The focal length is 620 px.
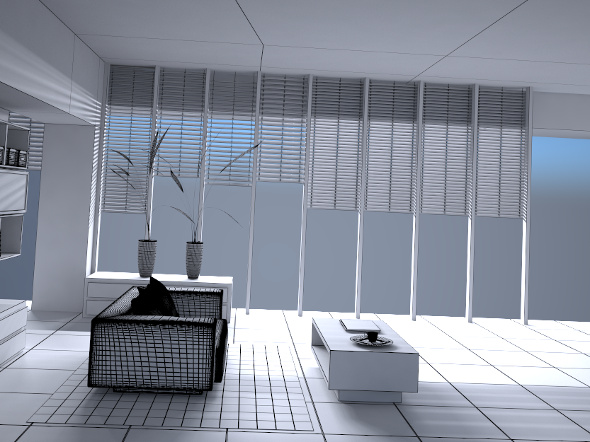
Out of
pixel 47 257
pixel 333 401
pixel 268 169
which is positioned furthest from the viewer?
pixel 268 169

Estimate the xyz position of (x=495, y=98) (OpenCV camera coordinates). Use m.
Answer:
(2.64, -1.61, 8.17)

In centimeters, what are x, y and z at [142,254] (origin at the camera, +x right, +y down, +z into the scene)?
(-179, 39, 735)

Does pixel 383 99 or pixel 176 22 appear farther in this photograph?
pixel 383 99

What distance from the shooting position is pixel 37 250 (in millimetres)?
7382

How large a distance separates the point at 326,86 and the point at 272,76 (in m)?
0.73

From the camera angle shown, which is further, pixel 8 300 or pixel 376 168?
pixel 376 168

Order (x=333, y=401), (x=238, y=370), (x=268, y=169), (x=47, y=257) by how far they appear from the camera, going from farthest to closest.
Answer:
(x=268, y=169), (x=47, y=257), (x=238, y=370), (x=333, y=401)

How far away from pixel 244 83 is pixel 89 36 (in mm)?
2312

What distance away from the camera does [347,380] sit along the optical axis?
464 cm

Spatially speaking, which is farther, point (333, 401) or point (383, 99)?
point (383, 99)

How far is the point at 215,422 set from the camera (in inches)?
164

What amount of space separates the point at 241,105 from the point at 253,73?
1.50 ft

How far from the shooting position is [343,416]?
174 inches

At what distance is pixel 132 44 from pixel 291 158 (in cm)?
247

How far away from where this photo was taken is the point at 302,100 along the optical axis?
7.96 metres

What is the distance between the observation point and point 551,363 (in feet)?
20.4

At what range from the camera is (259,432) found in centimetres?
404

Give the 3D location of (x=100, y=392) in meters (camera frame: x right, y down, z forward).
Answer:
(-1.40, 1.23, 4.61)

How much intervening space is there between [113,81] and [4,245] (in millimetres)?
2821

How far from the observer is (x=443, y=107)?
320 inches

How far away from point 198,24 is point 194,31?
0.28 meters

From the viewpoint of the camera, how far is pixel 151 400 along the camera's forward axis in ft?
14.8
